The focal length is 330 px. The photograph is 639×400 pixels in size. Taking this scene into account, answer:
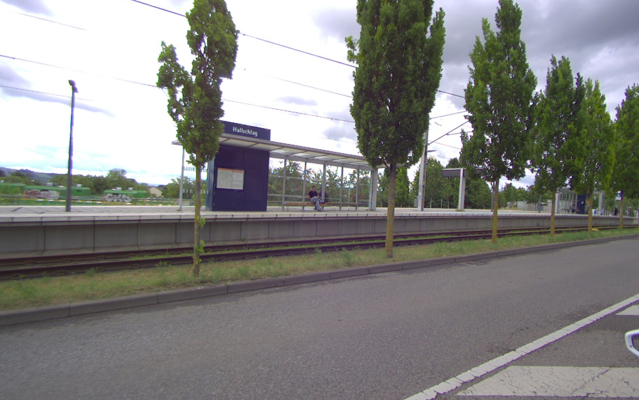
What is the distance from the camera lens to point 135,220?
36.2 ft

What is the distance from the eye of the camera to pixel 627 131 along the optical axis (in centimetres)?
2240

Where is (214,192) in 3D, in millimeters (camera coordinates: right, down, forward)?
(-4406, -284, 13950)

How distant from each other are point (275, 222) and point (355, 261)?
7417mm

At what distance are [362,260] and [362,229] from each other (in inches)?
380

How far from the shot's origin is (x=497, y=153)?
12.5 meters

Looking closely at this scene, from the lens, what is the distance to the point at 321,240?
1311 centimetres

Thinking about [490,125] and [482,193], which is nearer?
[490,125]

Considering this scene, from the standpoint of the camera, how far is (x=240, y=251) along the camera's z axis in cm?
1011

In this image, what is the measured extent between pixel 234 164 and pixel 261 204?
2168 mm

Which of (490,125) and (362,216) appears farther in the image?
(362,216)

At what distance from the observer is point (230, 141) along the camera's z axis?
46.5 ft

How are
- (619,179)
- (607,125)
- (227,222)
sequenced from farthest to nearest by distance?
(619,179)
(607,125)
(227,222)

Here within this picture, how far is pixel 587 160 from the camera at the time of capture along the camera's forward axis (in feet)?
60.7

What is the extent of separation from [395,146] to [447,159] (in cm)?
6611

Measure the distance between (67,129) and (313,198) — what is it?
1028 cm

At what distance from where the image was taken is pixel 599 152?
60.0 feet

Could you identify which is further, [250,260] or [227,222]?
[227,222]

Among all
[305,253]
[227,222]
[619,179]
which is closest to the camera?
[305,253]

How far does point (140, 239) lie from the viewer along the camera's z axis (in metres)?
11.2

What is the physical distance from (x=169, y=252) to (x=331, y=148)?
8210 millimetres

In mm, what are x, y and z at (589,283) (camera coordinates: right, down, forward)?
(5087, 1518, 6204)

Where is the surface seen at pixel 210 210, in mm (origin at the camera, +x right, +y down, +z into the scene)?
(-3877, 372, 11803)
